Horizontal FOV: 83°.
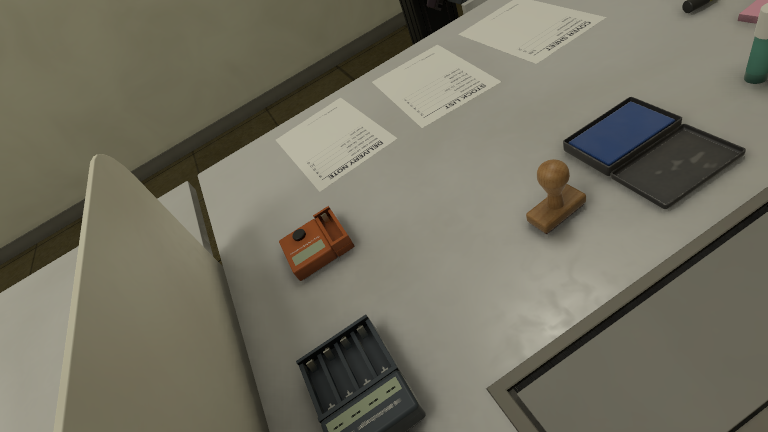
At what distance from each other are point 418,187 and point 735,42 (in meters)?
0.46

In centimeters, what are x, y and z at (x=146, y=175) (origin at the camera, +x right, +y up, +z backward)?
(-137.7, 23.5, -254.1)

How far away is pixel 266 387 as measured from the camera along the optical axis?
47.0cm

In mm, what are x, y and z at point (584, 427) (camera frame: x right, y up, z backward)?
(158, -167, -345)

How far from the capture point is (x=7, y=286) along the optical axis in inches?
89.55

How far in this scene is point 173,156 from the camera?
2550mm

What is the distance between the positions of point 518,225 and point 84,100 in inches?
96.94

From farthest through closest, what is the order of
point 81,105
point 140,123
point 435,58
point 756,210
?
point 140,123 > point 81,105 > point 435,58 > point 756,210

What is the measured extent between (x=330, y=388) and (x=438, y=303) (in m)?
0.14

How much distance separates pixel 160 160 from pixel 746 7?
103.45 inches

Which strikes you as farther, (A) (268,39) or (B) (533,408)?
(A) (268,39)

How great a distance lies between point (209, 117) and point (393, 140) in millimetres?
2156

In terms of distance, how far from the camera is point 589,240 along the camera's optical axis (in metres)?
0.46

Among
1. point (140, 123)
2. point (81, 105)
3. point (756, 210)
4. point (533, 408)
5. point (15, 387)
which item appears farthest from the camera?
point (140, 123)

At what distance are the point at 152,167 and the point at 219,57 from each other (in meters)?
0.75

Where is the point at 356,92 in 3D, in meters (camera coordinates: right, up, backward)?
(-0.052, 0.234, -0.829)

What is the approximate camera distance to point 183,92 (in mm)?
2397

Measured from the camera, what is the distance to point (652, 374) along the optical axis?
0.35 m

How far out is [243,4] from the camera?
2.29 metres

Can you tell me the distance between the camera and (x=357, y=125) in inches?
29.57

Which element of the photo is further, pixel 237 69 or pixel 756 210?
pixel 237 69

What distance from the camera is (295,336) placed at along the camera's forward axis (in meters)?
0.50

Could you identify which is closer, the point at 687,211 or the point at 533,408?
the point at 533,408
